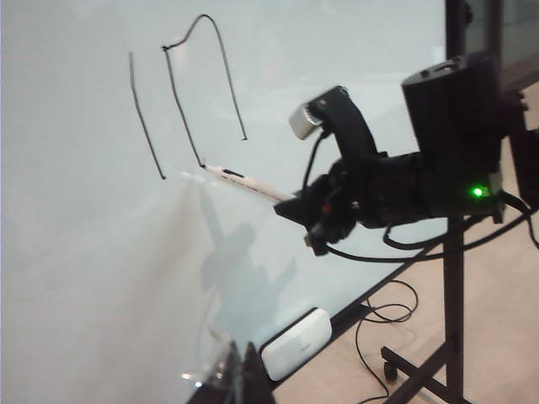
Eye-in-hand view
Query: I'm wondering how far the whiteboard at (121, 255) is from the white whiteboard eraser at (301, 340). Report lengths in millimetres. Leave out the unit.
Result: 315
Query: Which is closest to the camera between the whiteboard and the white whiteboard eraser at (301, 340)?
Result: whiteboard
